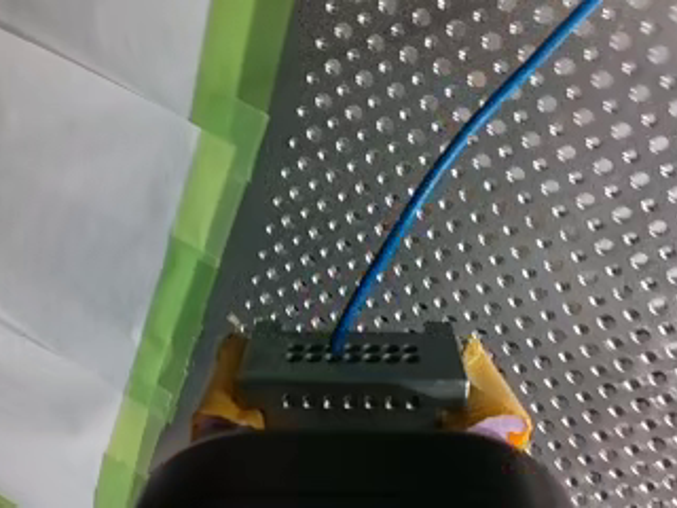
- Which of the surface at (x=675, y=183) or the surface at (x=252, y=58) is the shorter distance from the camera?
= surface at (x=675, y=183)
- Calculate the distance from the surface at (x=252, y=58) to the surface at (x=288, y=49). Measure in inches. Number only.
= 1.0
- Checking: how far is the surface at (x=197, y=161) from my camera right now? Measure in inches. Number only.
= 16.5
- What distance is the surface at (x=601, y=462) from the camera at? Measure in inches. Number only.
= 15.5
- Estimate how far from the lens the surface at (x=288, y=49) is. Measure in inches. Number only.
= 14.8
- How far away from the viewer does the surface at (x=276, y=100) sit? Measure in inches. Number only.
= 15.3
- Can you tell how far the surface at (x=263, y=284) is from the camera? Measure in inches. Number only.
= 17.1
